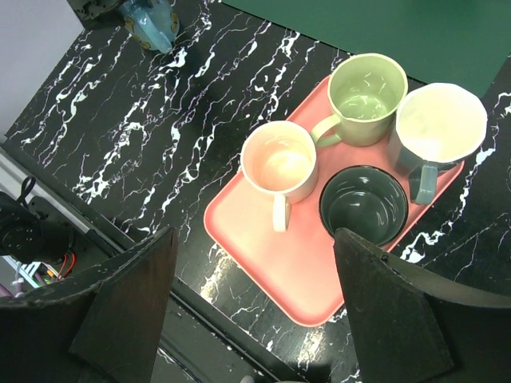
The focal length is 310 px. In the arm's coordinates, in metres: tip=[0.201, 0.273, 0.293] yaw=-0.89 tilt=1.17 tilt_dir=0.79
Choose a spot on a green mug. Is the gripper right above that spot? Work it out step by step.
Green mug: at (367, 96)
Spot straight below the gripper: (311, 267)
Error right in the image: about 0.089 m
Error up in the image: about 0.216 m
Image right, in the arm's axes = (cos(yaw), sin(yaw)) = (cos(-0.89), sin(-0.89)) = (0.629, -0.777)
Image up, in the arm's axes = (-sin(yaw), cos(yaw)) = (0.777, 0.629)
Move = error right * image right + error up * image up = 0.089 * (0.629, -0.777) + 0.216 * (0.777, 0.629) = (0.224, 0.067) m
Target = tip + move = (0.201, 0.273) + (0.224, 0.067) = (0.425, 0.340) m
Distance to move = sqrt(0.224^2 + 0.067^2) = 0.234 m
Lined up (within 0.02 m)? 0.234 >= 0.02, so no
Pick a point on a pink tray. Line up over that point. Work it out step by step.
Pink tray: at (319, 295)
Spot straight below the gripper: (311, 267)
Error right in the image: about 0.009 m
Error up in the image: about -0.035 m
Image right, in the arm's axes = (cos(yaw), sin(yaw)) = (cos(-0.89), sin(-0.89)) = (0.629, -0.777)
Image up, in the arm's axes = (-sin(yaw), cos(yaw)) = (0.777, 0.629)
Move = error right * image right + error up * image up = 0.009 * (0.629, -0.777) + (-0.035) * (0.777, 0.629) = (-0.022, -0.029) m
Target = tip + move = (0.201, 0.273) + (-0.022, -0.029) = (0.179, 0.244) m
Distance to move = sqrt((-0.022)^2 + (-0.029)^2) = 0.036 m
Already lined up (within 0.02 m)? 0.036 >= 0.02, so no
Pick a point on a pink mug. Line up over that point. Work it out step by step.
Pink mug: at (279, 159)
Spot straight below the gripper: (311, 267)
Error right in the image: about -0.036 m
Error up in the image: about 0.150 m
Image right, in the arm's axes = (cos(yaw), sin(yaw)) = (cos(-0.89), sin(-0.89)) = (0.629, -0.777)
Image up, in the arm's axes = (-sin(yaw), cos(yaw)) = (0.777, 0.629)
Move = error right * image right + error up * image up = -0.036 * (0.629, -0.777) + 0.150 * (0.777, 0.629) = (0.094, 0.122) m
Target = tip + move = (0.201, 0.273) + (0.094, 0.122) = (0.295, 0.395) m
Distance to move = sqrt(0.094^2 + 0.122^2) = 0.154 m
Already lined up (within 0.02 m)? 0.154 >= 0.02, so no
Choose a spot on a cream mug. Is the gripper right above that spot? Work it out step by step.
Cream mug: at (439, 124)
Spot straight below the gripper: (311, 267)
Error right in the image: about 0.144 m
Error up in the image: about 0.128 m
Image right, in the arm's axes = (cos(yaw), sin(yaw)) = (cos(-0.89), sin(-0.89)) = (0.629, -0.777)
Image up, in the arm's axes = (-sin(yaw), cos(yaw)) = (0.777, 0.629)
Move = error right * image right + error up * image up = 0.144 * (0.629, -0.777) + 0.128 * (0.777, 0.629) = (0.190, -0.031) m
Target = tip + move = (0.201, 0.273) + (0.190, -0.031) = (0.391, 0.242) m
Distance to move = sqrt(0.190^2 + (-0.031)^2) = 0.193 m
Lined up (within 0.02 m)? 0.193 >= 0.02, so no
